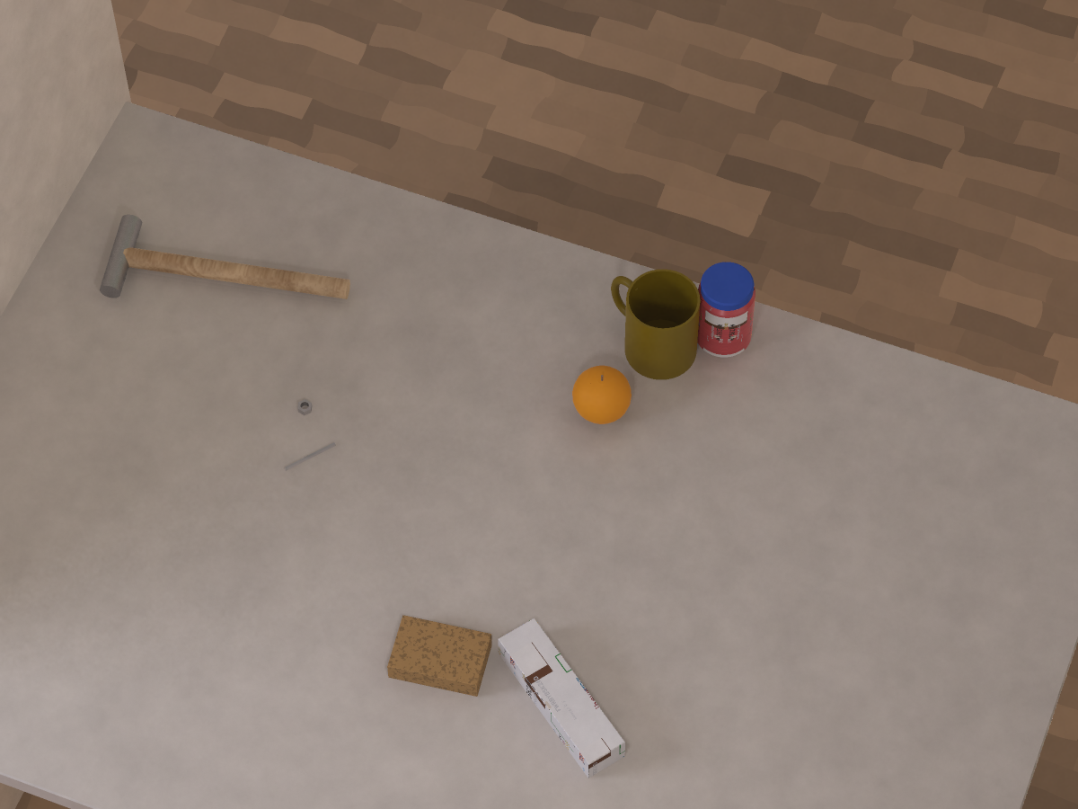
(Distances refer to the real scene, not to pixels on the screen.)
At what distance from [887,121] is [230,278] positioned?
1632 millimetres

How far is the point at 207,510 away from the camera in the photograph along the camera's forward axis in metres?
3.613

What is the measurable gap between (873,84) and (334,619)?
191.9 centimetres

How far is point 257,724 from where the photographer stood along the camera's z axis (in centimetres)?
346.3

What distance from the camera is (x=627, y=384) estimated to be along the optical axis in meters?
3.644

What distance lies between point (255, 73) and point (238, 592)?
1748 mm

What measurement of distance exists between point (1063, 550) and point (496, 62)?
185.2 cm

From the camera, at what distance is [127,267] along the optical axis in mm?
3780

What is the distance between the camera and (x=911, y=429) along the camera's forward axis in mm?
3665

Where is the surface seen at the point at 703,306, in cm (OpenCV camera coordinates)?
(19.9, -11.8, 364.5)

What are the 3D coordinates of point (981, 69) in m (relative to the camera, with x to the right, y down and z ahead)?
(0.746, -0.564, 5.104)

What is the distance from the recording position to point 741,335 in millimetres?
3684

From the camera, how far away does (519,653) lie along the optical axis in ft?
11.370

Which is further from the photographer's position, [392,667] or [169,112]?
[169,112]

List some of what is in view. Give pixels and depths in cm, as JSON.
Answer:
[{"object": "hammer", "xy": [206, 268], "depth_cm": 377.0}]

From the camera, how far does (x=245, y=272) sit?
3765 millimetres

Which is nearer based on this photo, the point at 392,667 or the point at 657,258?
the point at 392,667

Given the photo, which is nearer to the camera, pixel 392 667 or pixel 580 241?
pixel 392 667
